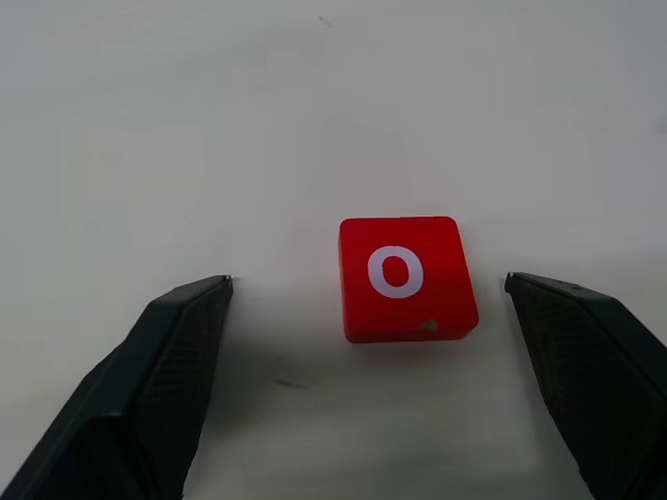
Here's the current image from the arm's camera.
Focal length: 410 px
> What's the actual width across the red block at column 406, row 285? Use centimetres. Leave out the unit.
3.1
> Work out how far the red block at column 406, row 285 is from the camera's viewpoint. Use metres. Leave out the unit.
0.099
